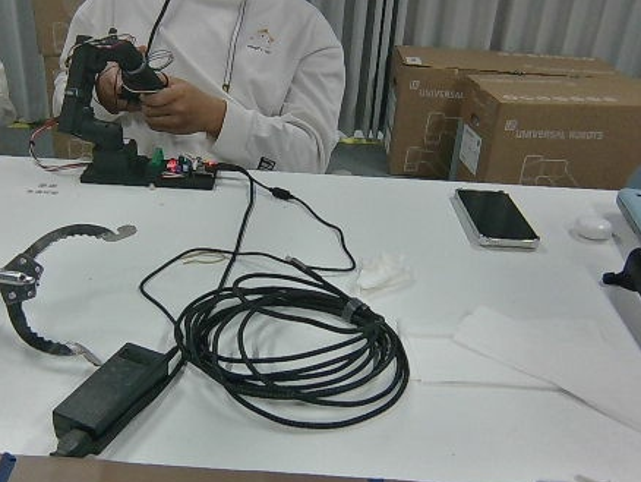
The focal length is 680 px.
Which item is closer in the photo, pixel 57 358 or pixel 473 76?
pixel 57 358

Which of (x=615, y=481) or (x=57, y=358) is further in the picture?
(x=57, y=358)

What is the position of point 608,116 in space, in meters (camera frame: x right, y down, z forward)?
(1.006, -0.436, 2.475)

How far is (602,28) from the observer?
124.18 inches

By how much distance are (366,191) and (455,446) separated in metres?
0.517

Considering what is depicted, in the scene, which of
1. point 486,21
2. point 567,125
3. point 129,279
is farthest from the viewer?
point 486,21

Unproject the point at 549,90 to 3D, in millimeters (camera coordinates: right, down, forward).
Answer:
(842, -556, 2591)

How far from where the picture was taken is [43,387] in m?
0.596

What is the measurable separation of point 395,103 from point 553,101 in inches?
26.15

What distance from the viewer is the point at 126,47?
101.4cm

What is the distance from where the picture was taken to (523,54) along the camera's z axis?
311.7cm

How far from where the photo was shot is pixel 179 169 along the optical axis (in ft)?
3.307

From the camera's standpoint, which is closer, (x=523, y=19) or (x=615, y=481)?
(x=615, y=481)

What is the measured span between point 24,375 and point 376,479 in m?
0.354

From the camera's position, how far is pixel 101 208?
0.919 m

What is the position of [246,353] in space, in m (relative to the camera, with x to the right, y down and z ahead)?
(-0.072, 0.110, 0.660)

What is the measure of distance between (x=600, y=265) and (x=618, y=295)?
0.220 feet

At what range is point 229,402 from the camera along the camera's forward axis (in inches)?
23.62

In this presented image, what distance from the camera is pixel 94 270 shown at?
0.777 m

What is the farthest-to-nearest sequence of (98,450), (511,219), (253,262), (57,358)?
1. (511,219)
2. (253,262)
3. (57,358)
4. (98,450)

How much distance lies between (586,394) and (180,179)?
614 mm

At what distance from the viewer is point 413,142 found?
293.0cm

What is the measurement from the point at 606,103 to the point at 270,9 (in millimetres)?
1586
